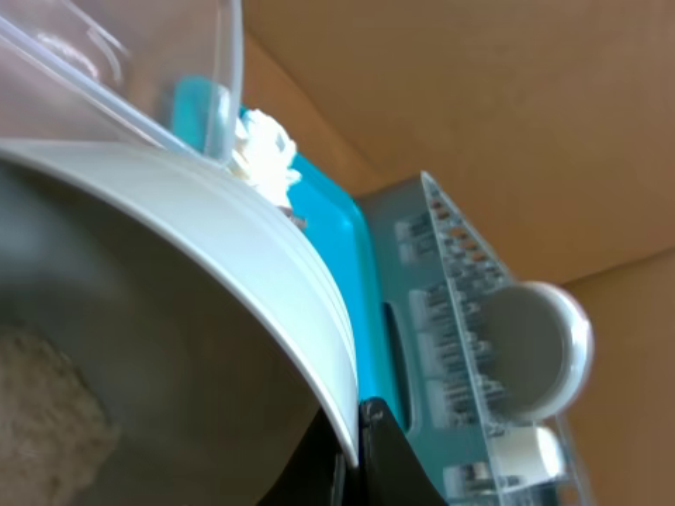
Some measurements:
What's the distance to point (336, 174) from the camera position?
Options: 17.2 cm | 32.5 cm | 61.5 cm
61.5 cm
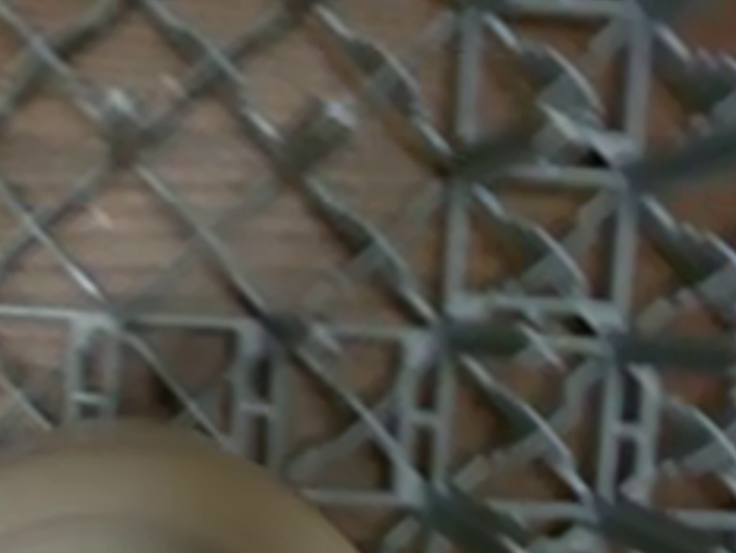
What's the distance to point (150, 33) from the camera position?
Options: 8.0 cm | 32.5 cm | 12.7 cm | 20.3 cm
32.5 cm
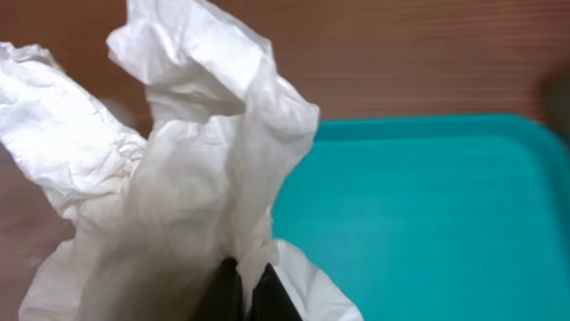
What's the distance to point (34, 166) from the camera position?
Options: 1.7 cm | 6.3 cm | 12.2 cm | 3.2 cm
12.2 cm
